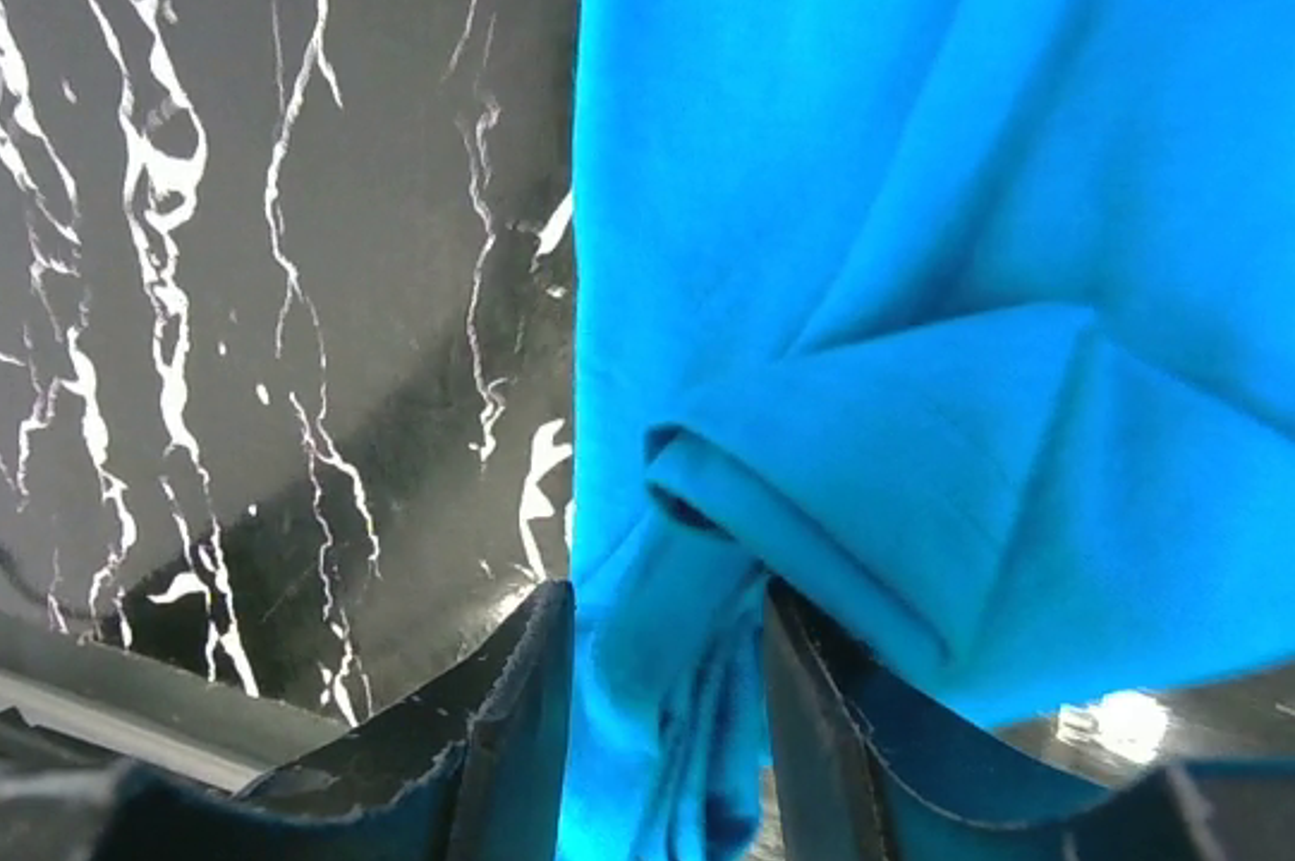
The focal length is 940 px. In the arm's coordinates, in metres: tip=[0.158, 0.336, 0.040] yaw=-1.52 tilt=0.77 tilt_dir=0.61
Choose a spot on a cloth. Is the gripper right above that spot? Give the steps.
Cloth: pixel (1006, 228)
Where the gripper would land: (666, 610)
Offset right in the picture ≈ 0.044 m
Offset up in the picture ≈ 0.059 m
Picture right, in the arm's axes = (cos(yaw), sin(yaw)) = (cos(-1.52), sin(-1.52)) = (0.051, -0.999)
Picture up, in the arm's axes = (-sin(yaw), cos(yaw)) = (0.999, 0.051)
Move = offset right × picture right + offset up × picture up = 0.044 × (0.051, -0.999) + 0.059 × (0.999, 0.051) = (0.061, -0.041) m
Target = tip + move = (0.158, 0.336) + (0.061, -0.041) = (0.219, 0.295) m
Length of the move = √(0.061² + (-0.041)²) = 0.073 m
Lined up (within 0.02 m)? 0.073 ≥ 0.02, so no
